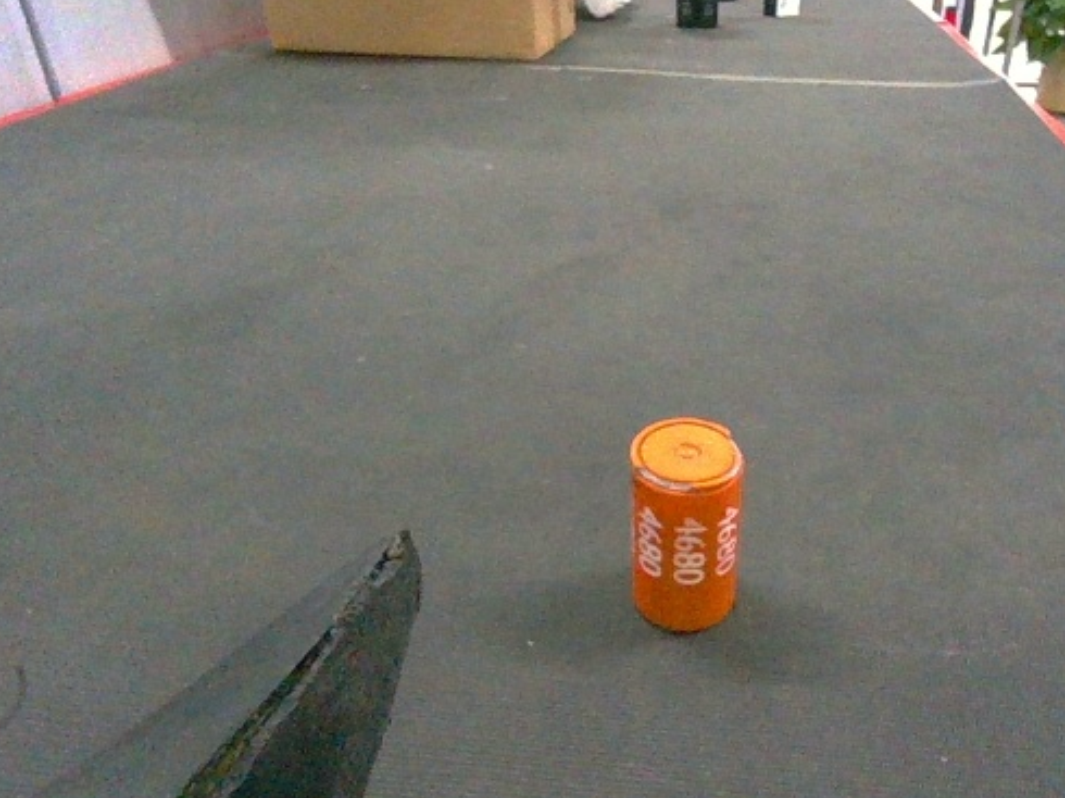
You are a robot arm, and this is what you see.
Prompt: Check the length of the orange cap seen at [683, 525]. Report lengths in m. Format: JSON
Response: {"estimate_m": 0.090}

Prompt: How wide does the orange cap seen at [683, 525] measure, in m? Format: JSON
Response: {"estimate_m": 0.043}

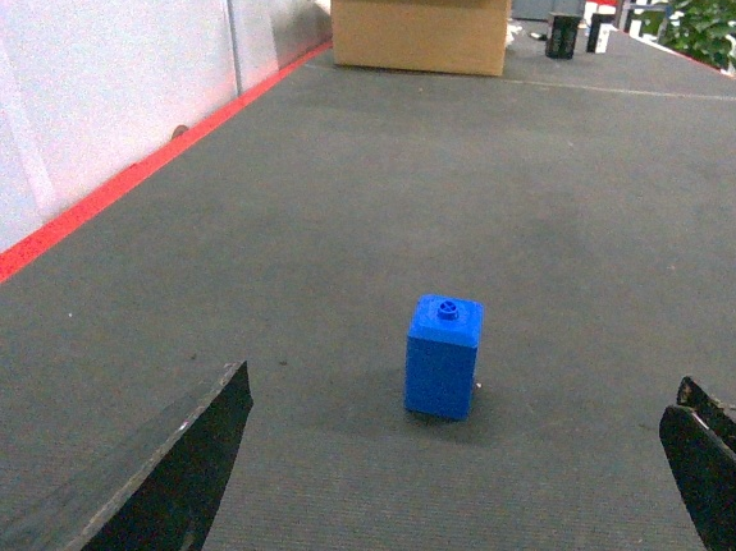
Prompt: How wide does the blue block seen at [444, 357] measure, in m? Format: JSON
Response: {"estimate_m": 0.046}

